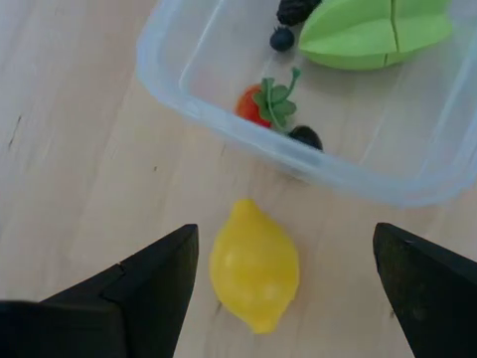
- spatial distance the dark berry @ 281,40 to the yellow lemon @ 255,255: 12.9cm
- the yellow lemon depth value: 14.7cm
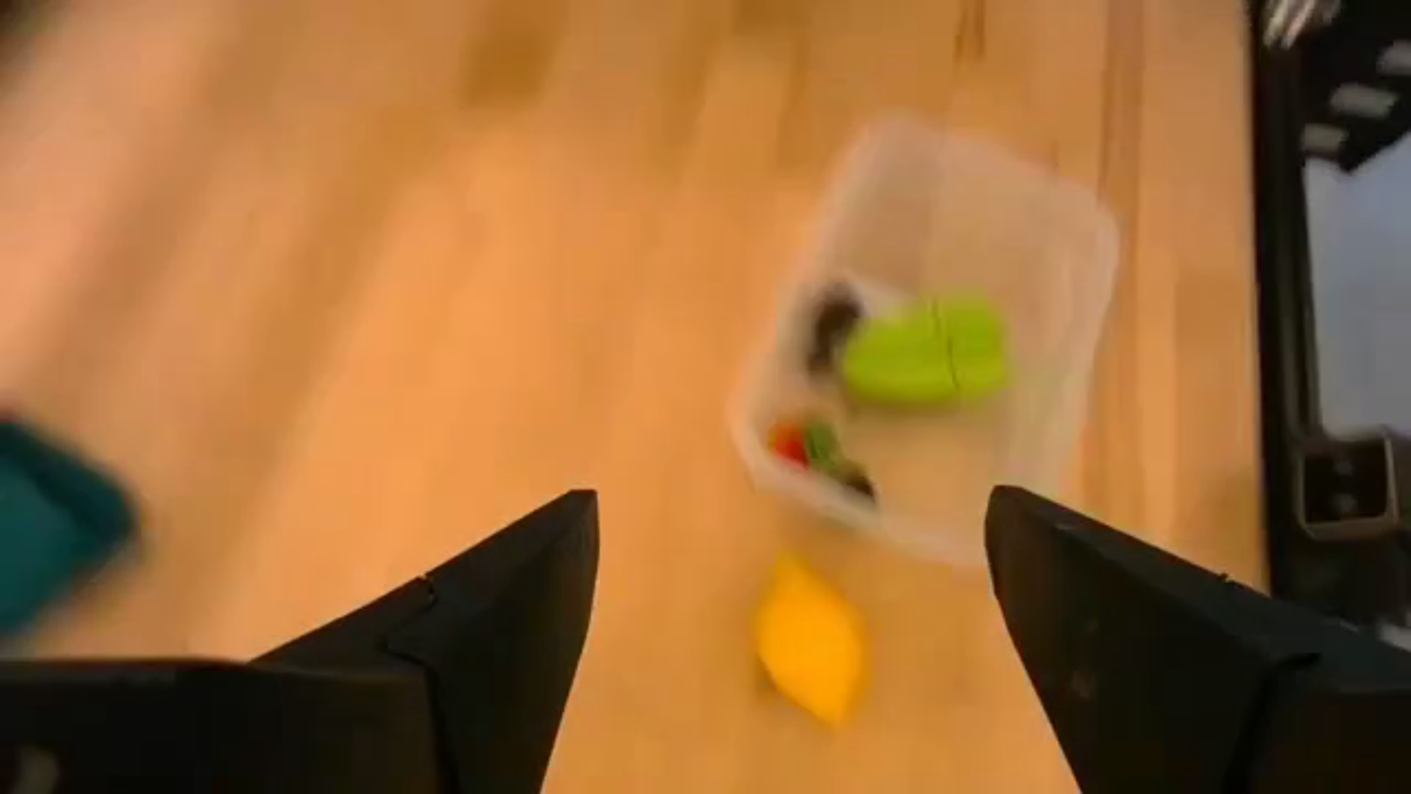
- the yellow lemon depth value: 29.4cm
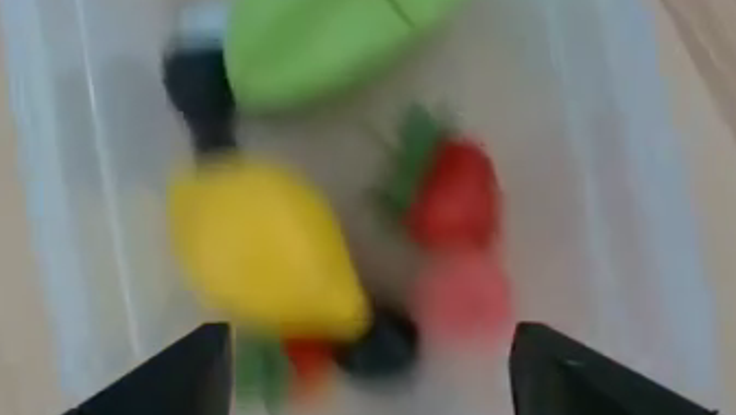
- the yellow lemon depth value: 17.6cm
